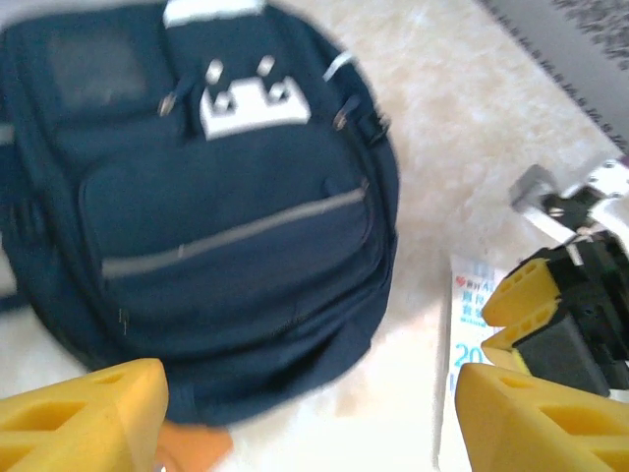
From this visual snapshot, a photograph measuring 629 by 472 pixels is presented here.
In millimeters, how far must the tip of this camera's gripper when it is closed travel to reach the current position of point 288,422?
270

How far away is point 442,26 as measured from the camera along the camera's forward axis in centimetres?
61.4

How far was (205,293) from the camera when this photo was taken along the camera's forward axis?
29.7cm

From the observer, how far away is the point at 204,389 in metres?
0.27

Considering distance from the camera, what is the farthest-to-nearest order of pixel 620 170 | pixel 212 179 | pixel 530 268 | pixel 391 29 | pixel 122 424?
pixel 391 29 > pixel 212 179 > pixel 530 268 > pixel 620 170 > pixel 122 424

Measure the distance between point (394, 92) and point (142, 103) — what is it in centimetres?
32.9

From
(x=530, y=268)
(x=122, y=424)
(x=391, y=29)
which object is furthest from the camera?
(x=391, y=29)

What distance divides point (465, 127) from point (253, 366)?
0.43 metres

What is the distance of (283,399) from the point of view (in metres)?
0.28

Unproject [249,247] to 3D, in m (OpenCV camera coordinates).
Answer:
(-0.048, 0.007, 0.319)

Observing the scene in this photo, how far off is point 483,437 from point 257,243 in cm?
25.6

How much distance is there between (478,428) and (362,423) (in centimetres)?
28.8

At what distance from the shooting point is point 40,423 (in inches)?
2.83

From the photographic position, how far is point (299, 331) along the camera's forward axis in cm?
30.4

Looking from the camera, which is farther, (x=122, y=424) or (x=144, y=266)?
(x=144, y=266)

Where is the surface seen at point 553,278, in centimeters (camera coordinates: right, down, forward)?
(17.3, 2.8, 26.9)

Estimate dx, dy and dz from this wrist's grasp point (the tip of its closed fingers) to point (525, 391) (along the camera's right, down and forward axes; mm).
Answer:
(41, -5, -19)

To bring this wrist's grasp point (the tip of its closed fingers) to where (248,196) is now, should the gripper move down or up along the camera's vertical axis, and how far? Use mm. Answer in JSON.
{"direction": "up", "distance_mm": 72}

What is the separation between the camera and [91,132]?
0.34 m

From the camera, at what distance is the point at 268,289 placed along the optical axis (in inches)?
12.18

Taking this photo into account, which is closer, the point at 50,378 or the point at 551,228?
the point at 551,228

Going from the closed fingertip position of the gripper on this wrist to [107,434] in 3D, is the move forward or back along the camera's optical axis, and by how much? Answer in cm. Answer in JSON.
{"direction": "back", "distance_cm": 2.5}

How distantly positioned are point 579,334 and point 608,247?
69mm

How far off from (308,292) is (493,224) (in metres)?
0.28

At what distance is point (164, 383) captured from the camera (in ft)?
0.31

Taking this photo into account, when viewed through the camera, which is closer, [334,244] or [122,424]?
[122,424]

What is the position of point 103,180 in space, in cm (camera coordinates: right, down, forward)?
(-17.1, -4.9, 32.1)
